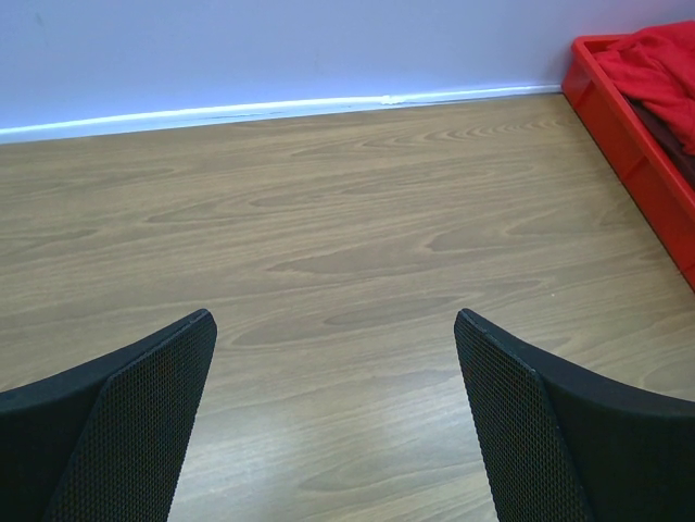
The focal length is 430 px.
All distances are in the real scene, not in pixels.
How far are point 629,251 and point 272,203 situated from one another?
0.455 m

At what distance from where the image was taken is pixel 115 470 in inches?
3.47

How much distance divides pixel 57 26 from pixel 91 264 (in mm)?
263

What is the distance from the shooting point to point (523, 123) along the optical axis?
2.080 feet

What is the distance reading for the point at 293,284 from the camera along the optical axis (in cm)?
47.0

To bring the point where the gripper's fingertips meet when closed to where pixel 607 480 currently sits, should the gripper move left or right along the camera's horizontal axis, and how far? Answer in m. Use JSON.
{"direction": "right", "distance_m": 0.044}

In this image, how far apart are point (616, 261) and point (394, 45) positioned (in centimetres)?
40.2

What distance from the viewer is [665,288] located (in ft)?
1.689

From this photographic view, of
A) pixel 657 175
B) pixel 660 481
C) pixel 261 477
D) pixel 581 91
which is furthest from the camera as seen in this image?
pixel 581 91

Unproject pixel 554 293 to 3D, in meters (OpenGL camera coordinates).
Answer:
(0.240, -0.032, -0.497)

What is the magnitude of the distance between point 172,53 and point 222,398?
1.346ft

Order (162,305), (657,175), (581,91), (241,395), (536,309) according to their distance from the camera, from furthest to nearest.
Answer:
(581,91)
(657,175)
(536,309)
(162,305)
(241,395)

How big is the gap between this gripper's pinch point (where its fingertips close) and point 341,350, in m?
0.298

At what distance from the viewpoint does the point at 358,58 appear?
574mm

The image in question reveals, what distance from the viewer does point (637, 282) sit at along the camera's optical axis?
51.6 cm

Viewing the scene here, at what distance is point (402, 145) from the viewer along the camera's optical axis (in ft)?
1.927

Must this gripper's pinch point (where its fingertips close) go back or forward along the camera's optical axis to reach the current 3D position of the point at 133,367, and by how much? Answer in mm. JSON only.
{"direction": "back", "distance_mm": 55}

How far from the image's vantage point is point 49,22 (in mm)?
455

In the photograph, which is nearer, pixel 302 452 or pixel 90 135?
pixel 302 452

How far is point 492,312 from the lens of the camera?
0.477 metres

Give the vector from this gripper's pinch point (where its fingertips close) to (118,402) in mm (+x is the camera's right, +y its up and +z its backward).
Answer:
(-43, -10, 60)

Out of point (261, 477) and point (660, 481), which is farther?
point (261, 477)

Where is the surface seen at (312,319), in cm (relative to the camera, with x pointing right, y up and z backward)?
(-4.1, -5.6, -45.2)

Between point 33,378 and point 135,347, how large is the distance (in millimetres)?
388

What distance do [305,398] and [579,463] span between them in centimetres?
36.5

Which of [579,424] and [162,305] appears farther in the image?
[162,305]

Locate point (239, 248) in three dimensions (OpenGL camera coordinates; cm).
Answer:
(-12.6, 2.0, -48.4)
